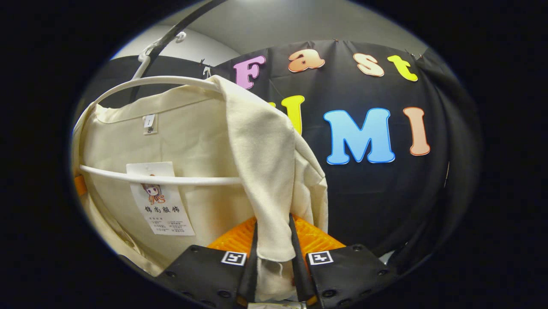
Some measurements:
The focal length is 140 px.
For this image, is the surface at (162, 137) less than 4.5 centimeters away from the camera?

No

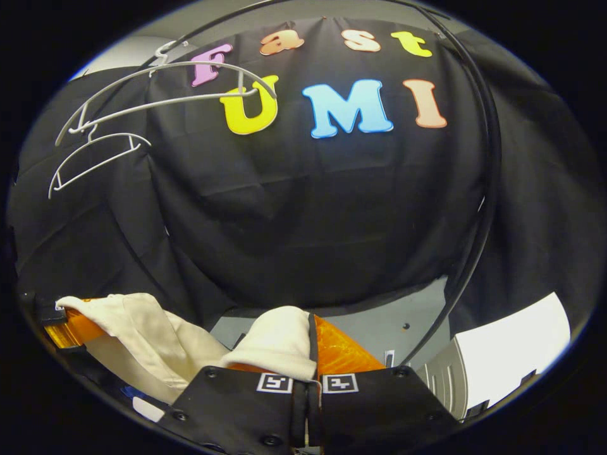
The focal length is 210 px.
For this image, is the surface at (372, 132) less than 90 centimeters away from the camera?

Yes

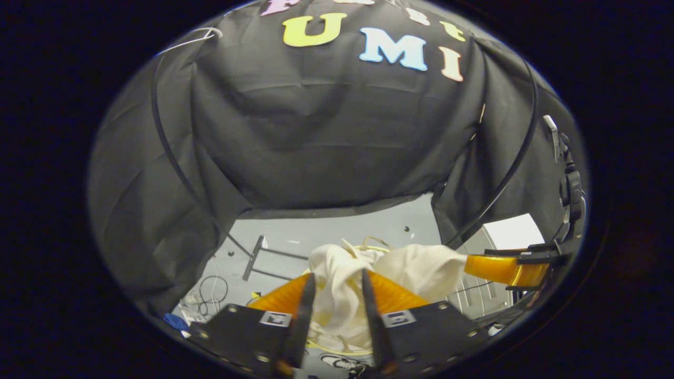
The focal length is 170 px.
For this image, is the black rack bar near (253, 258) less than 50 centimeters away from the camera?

No

